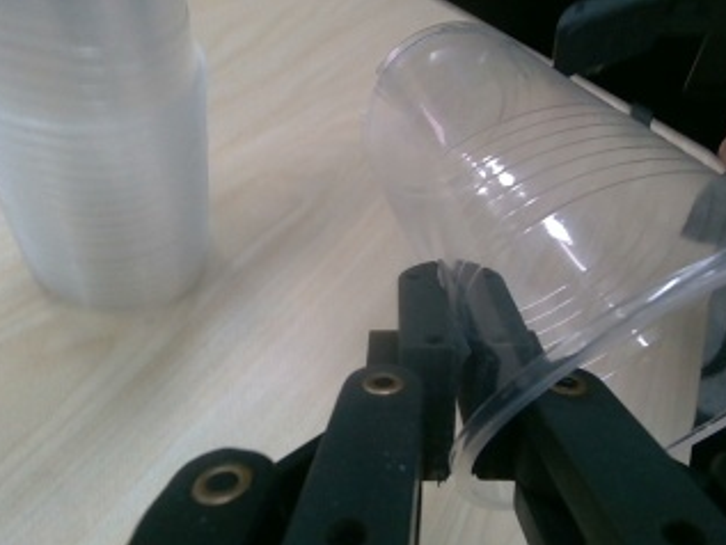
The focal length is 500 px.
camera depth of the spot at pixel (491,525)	188 mm
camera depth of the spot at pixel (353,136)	314 mm
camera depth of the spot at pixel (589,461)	54 mm
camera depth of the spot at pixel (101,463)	174 mm
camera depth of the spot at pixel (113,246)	180 mm
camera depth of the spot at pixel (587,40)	161 mm
